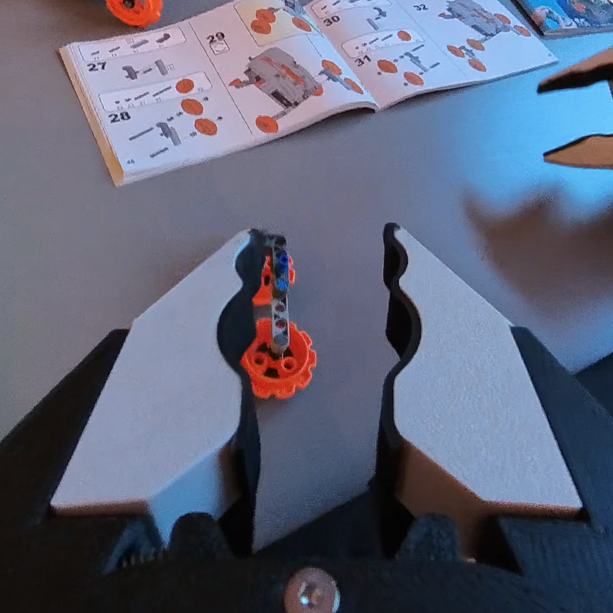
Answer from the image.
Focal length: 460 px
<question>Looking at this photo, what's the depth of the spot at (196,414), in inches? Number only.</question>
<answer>3.1</answer>
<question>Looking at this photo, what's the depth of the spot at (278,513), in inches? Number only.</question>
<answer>8.2</answer>
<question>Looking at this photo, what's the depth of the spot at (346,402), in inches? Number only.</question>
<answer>9.1</answer>
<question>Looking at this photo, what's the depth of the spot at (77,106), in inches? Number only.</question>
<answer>11.4</answer>
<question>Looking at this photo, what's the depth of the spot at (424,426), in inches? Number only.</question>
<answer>2.9</answer>
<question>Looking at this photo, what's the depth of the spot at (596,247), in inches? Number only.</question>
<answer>11.4</answer>
